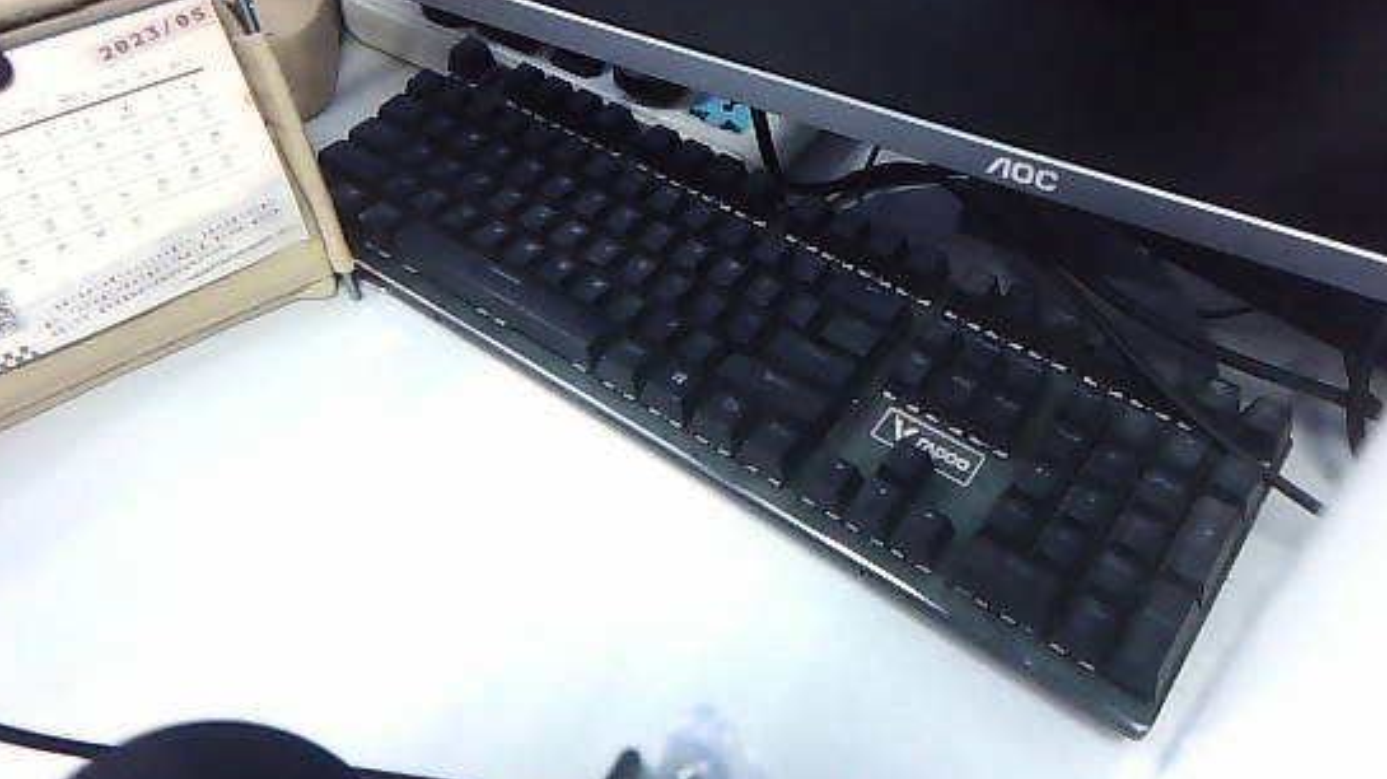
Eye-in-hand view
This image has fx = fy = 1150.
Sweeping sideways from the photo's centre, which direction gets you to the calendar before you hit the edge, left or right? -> Left.
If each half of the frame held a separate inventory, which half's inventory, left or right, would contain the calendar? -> Left.
